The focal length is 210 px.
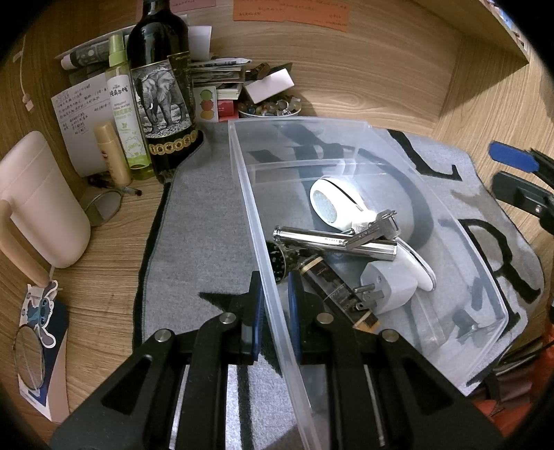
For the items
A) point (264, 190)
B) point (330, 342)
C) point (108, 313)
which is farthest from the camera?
point (264, 190)

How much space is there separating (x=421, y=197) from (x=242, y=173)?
16.4cm

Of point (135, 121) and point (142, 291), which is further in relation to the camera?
point (135, 121)

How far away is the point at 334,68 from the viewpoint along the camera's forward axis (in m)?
0.323

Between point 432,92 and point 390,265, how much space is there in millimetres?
518

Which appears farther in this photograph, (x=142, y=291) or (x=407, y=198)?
(x=407, y=198)

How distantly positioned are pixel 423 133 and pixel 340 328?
61.0cm

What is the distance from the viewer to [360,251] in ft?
0.509

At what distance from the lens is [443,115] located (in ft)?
1.251

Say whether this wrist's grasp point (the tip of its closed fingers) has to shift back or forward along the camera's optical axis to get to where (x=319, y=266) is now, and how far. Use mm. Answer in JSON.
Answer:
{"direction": "forward", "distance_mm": 34}

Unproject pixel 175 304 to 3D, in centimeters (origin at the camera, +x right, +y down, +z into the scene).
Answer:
(-8.2, 6.5, 14.8)

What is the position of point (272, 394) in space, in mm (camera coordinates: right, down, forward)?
(-3, 117, 110)

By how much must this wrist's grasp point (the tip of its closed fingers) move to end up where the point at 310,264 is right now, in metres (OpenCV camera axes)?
(0.027, -0.002, 0.035)

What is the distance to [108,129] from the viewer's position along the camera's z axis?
18.7 cm

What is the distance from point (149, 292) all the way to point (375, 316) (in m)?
0.185

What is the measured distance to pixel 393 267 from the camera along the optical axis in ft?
0.460

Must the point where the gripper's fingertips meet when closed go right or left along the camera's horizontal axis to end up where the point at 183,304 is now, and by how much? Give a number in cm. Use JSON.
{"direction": "left", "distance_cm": 7.4}

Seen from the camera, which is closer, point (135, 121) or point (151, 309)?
point (151, 309)

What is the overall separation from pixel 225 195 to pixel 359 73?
37.0 cm

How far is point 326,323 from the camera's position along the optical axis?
7.4 cm

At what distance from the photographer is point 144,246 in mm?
190

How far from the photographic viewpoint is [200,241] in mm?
189

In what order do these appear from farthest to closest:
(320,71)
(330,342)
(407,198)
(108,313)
(320,71) → (407,198) → (108,313) → (330,342)

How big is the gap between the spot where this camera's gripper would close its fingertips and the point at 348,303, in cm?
6.0

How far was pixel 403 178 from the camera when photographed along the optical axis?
0.186 m

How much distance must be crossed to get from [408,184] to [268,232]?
0.149 m

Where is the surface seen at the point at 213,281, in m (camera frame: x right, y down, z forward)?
(-0.052, 0.047, 0.164)
